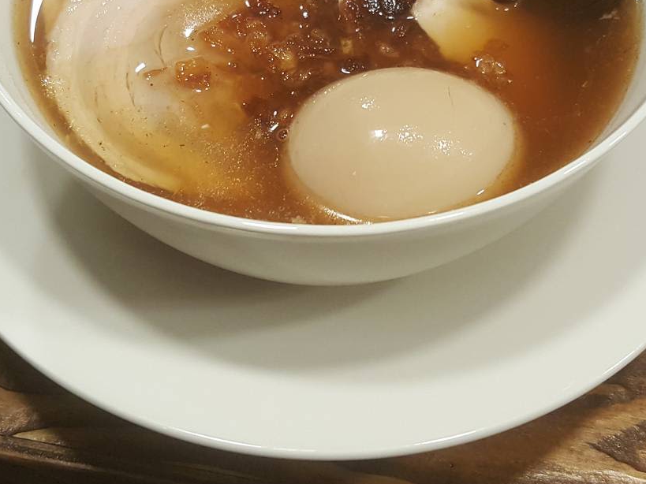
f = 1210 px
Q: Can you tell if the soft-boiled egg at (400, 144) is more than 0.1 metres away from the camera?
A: yes
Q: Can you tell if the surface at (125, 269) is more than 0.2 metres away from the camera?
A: yes
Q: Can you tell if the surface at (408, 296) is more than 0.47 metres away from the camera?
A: no
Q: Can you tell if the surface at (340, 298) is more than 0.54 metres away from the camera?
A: no
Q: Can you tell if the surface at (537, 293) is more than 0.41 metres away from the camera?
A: no
